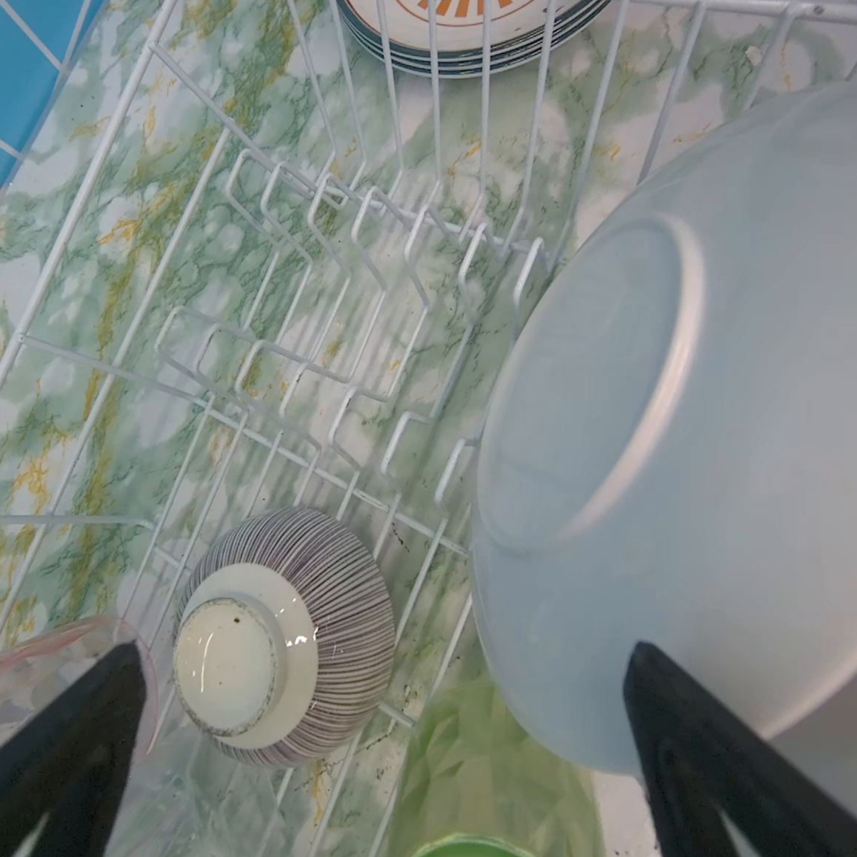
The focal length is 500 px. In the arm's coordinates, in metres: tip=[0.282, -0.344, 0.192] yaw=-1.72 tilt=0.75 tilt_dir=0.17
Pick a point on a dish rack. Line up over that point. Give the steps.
Dish rack: at (420, 253)
Where the gripper would land: (470, 570)
Gap right in the picture: about -0.022 m
Gap up in the picture: about 0.172 m
Picture right, in the arm's axes = (cos(yaw), sin(yaw)) = (cos(-1.72), sin(-1.72)) = (-0.149, -0.989)
Picture up, in the arm's axes = (-sin(yaw), cos(yaw)) = (0.989, -0.149)
Move = gap right * picture right + gap up * picture up = -0.022 * (-0.149, -0.989) + 0.172 * (0.989, -0.149) = (0.173, -0.004) m
New position = tip + move = (0.282, -0.344) + (0.173, -0.004) = (0.455, -0.348) m
Distance to move = sqrt(0.173^2 + (-0.004)^2) = 0.173 m
Lined up already (within 0.02 m)? 0.173 >= 0.02, so no
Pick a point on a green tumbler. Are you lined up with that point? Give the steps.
Green tumbler: at (494, 799)
Where the gripper would land: (470, 570)
Gap right in the picture: about 0.014 m
Gap up in the picture: about -0.057 m
Picture right, in the arm's axes = (cos(yaw), sin(yaw)) = (cos(-1.72), sin(-1.72)) = (-0.149, -0.989)
Picture up, in the arm's axes = (-sin(yaw), cos(yaw)) = (0.989, -0.149)
Move = gap right * picture right + gap up * picture up = 0.014 * (-0.149, -0.989) + (-0.057) * (0.989, -0.149) = (-0.058, -0.005) m
New position = tip + move = (0.282, -0.344) + (-0.058, -0.005) = (0.224, -0.349) m
Distance to move = sqrt((-0.058)^2 + (-0.005)^2) = 0.058 m
Lined up (within 0.02 m)? 0.058 >= 0.02, so no
